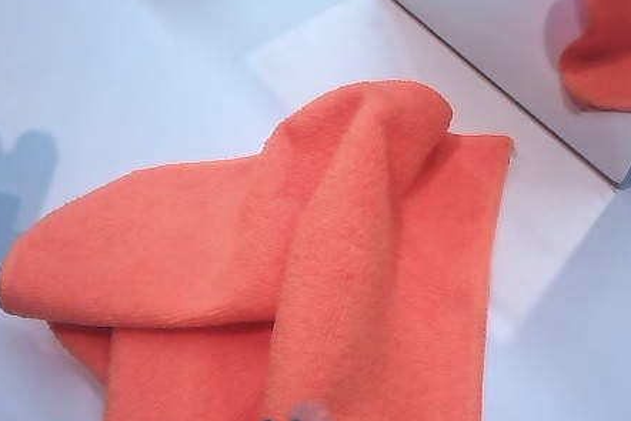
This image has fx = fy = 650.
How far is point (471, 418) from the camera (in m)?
0.262
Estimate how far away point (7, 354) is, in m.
0.307
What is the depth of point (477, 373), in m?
0.271
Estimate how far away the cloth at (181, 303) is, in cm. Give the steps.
Physical size ≈ 20.7 cm
Edges: (0, 303), (486, 303)
Size in the image = 486 - 0 = 486 px
Depth = focal length * physical size / size in the image = 650 * 20.7 / 486 = 27.7 cm
